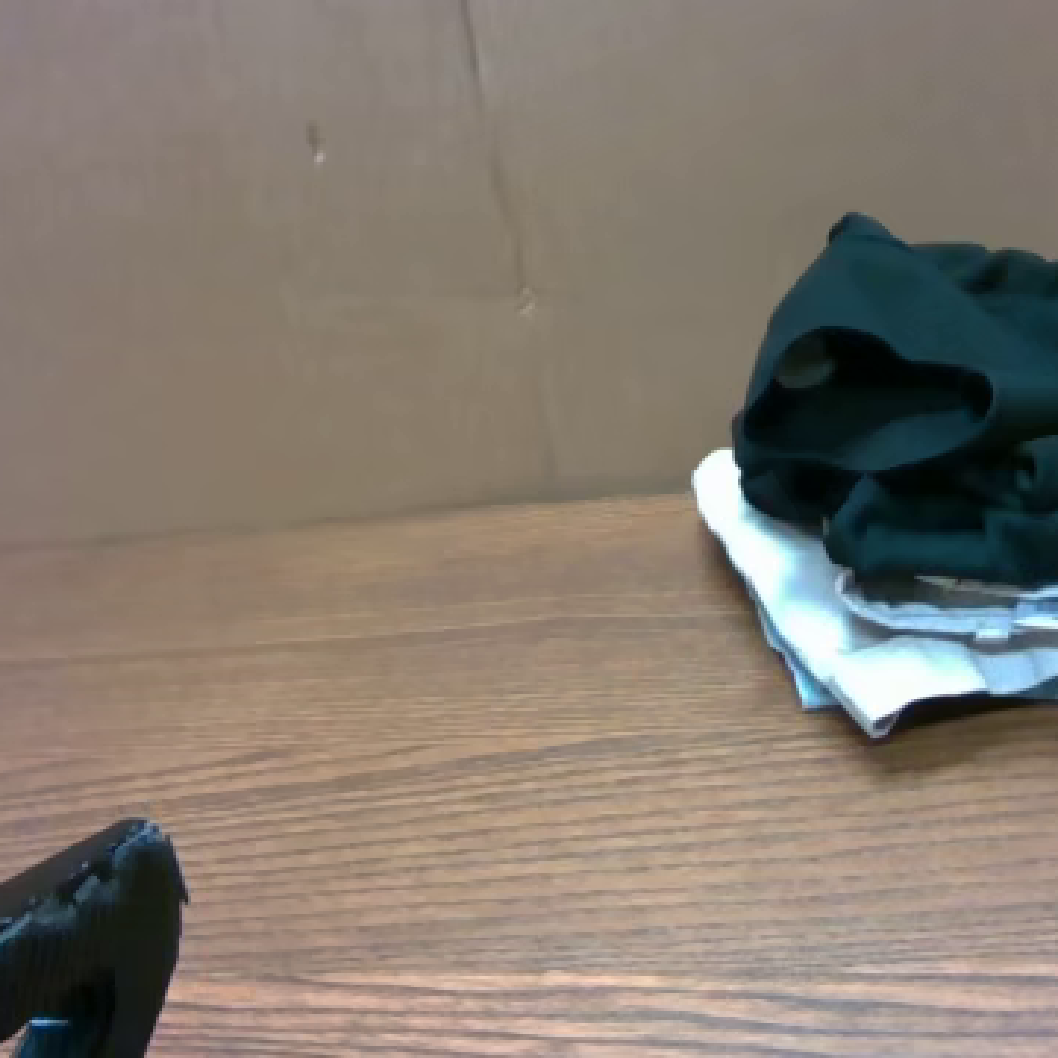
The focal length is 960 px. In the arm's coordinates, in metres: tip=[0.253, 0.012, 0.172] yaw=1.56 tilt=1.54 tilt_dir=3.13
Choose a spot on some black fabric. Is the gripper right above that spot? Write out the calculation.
Black fabric: pixel (1027, 421)
Where the gripper would land: below the image
Offset right in the image ~ 0.136 m
Offset up in the image ~ 0.252 m
Image right, in the arm's axes = (cos(yaw), sin(yaw)) = (cos(1.56), sin(1.56)) = (0.011, 1.000)
Image up, in the arm's axes = (-sin(yaw), cos(yaw)) = (-1.000, 0.011)
Move = offset right * image right + offset up * image up = 0.136 * (0.011, 1.000) + 0.252 * (-1.000, 0.011) = (-0.251, 0.139) m
Target = tip + move = (0.253, 0.012) + (-0.251, 0.139) = (0.002, 0.151) m
Length of the move = sqrt((-0.251)**2 + 0.139**2) = 0.287 m
Lined up (within 0.02 m)? 0.287 >= 0.02, so no
